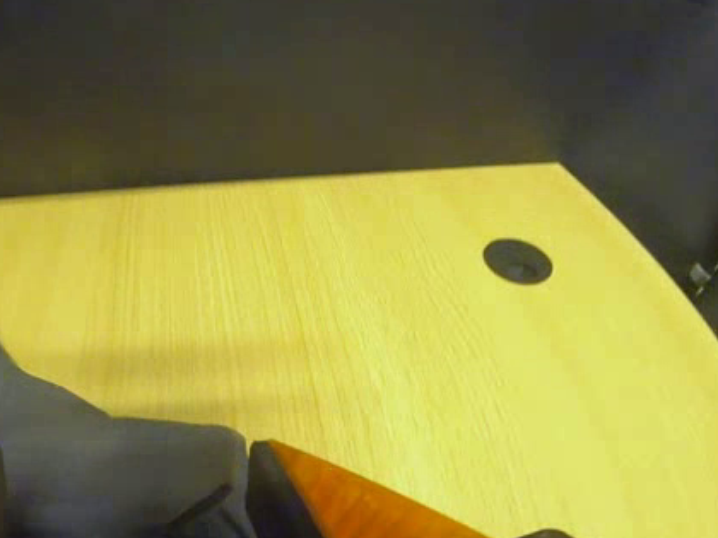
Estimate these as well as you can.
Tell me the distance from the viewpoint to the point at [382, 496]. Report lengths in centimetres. The point at [382, 496] has a depth from the camera of 12.2 centimeters.
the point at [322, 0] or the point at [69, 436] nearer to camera In the comparison between the point at [322, 0] and the point at [69, 436], the closer to the camera is the point at [69, 436].
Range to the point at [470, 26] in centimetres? Measured from the camera, the point at [470, 26] is 35.1 centimeters away.
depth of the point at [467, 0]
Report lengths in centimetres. From the viewpoint of this photo, the point at [467, 0] is 33.2 centimeters away.
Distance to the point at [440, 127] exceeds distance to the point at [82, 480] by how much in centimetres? Compared with the point at [82, 480], the point at [440, 127] is farther from the lens by 22.6 centimeters.
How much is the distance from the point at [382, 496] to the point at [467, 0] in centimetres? Between the point at [382, 496] and the point at [467, 0], the distance is 33.9 centimeters.
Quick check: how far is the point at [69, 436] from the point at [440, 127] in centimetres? Between the point at [69, 436] and the point at [440, 127], the distance is 35.7 centimeters.
